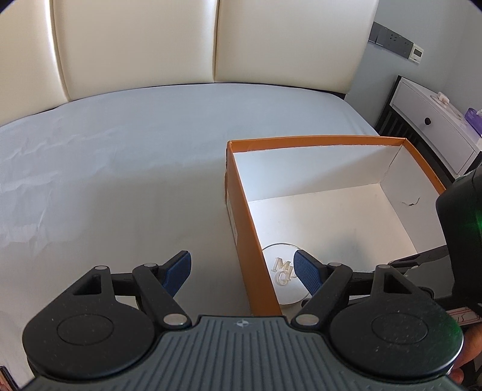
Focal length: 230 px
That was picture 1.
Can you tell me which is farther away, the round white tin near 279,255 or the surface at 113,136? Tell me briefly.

The surface at 113,136, I'd say.

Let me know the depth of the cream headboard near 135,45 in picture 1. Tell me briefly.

Around 43.6cm.

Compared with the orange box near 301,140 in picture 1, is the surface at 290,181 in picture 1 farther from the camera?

Yes

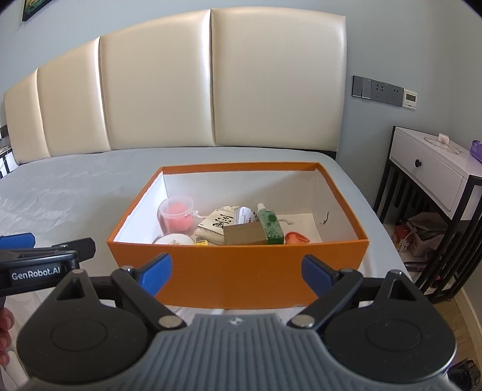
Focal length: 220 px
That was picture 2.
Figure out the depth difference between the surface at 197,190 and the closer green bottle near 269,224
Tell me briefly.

About 6.6cm.

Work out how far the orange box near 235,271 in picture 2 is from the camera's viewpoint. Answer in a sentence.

It's 23.2cm away.

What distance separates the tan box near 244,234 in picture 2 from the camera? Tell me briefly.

Maybe 31.7cm.

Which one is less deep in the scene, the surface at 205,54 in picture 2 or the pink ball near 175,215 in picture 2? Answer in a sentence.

It's the pink ball near 175,215 in picture 2.

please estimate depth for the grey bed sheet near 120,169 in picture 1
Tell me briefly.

35.5cm, roughly.

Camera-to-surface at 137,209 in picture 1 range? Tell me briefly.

Roughly 30.8cm from the viewpoint.

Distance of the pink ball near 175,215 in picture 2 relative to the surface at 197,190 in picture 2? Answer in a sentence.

That's roughly 7.5cm.

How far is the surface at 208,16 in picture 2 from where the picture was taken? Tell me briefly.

Close to 57.0cm.

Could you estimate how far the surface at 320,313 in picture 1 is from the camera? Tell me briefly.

Looks like 6.2cm.

